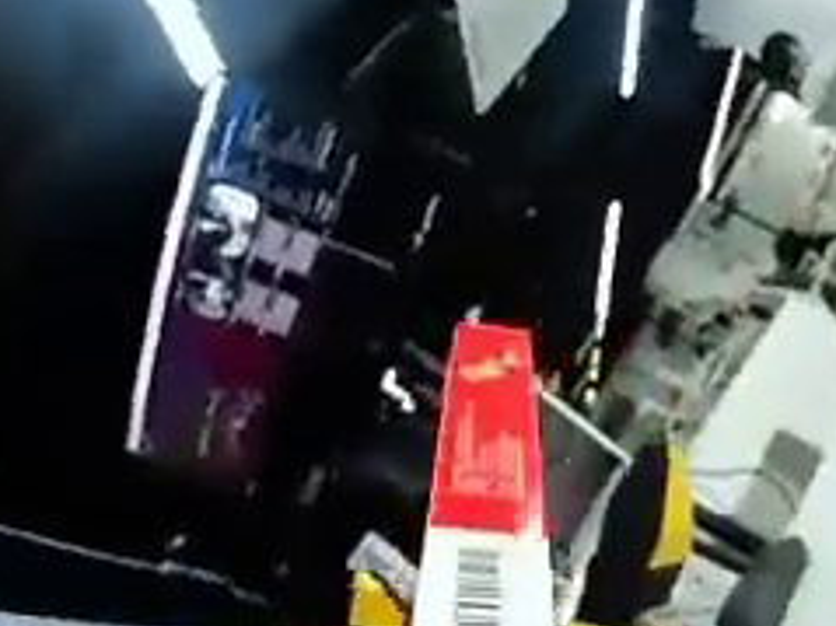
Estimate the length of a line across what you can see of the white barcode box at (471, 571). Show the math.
Physical size ≈ 2.2 cm
Edge pixels: (421, 571), (550, 571)
Size in the image = 550 - 421 = 129 px
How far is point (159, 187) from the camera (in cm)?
250.0
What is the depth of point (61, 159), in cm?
211.1
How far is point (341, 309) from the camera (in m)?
0.970
